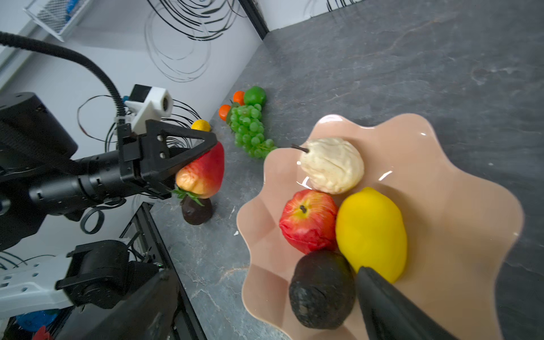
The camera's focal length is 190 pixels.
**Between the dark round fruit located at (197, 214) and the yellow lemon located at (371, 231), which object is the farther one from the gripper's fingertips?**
The dark round fruit

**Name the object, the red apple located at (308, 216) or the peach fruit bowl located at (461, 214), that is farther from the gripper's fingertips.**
The peach fruit bowl

